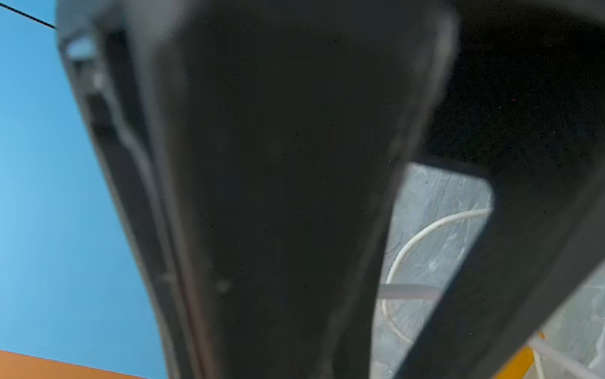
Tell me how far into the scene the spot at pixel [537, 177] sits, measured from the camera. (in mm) 62
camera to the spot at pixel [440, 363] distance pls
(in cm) 7.2
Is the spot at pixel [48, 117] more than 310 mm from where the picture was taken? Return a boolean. True
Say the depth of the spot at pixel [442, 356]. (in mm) 72
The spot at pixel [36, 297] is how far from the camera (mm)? 503
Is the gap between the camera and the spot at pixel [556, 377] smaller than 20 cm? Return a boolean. False
